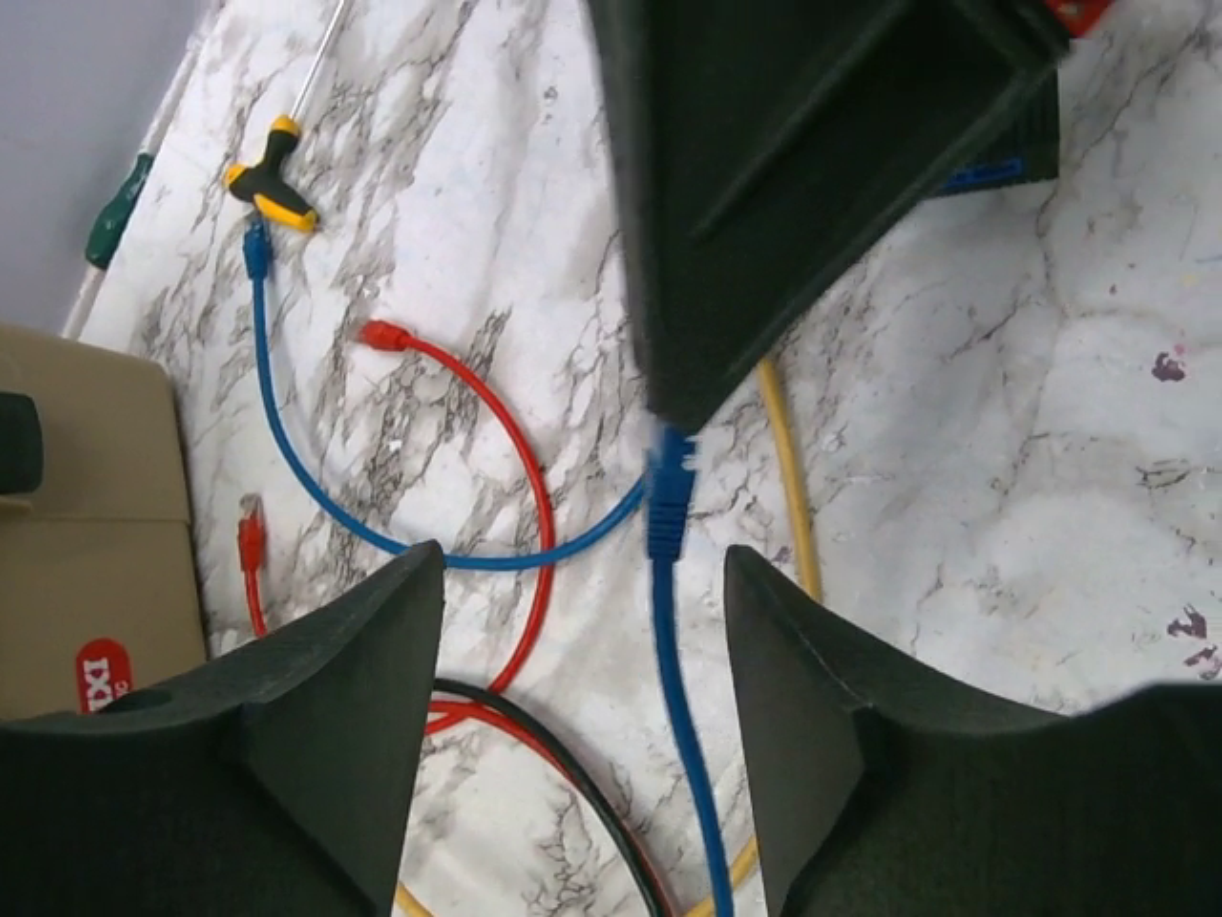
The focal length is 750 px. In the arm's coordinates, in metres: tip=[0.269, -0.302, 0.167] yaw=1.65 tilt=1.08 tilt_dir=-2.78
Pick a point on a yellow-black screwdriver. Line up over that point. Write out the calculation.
Yellow-black screwdriver: pixel (270, 182)
Going straight down, the gripper lands at: (785, 566)
Error right in the image ≈ -0.284 m
Error up in the image ≈ 0.217 m
Image right, in the arm's axes = (cos(yaw), sin(yaw)) = (cos(1.65), sin(1.65)) = (-0.079, 0.997)
Image up, in the arm's axes = (-sin(yaw), cos(yaw)) = (-0.997, -0.079)
Move = error right × image right + error up × image up = -0.284 × (-0.079, 0.997) + 0.217 × (-0.997, -0.079) = (-0.194, -0.300) m
New position = tip + move = (0.269, -0.302) + (-0.194, -0.300) = (0.075, -0.602) m
Distance to move = √((-0.194)² + (-0.300)²) = 0.357 m
Lined up already (within 0.02 m)? 0.357 ≥ 0.02, so no
